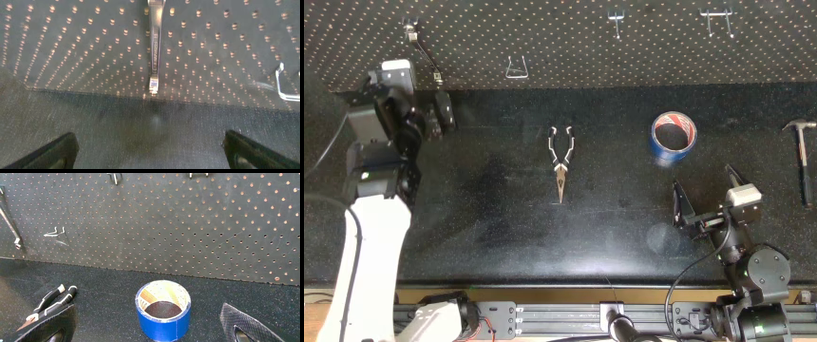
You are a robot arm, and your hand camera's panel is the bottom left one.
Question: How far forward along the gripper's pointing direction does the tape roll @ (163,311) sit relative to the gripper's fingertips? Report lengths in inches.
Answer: 5.4 inches

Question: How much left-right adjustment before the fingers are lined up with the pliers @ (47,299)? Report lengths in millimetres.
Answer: left: 223 millimetres

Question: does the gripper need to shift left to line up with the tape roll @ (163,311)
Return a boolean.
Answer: false

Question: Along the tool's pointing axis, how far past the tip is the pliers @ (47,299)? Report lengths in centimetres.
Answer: 17.1 centimetres

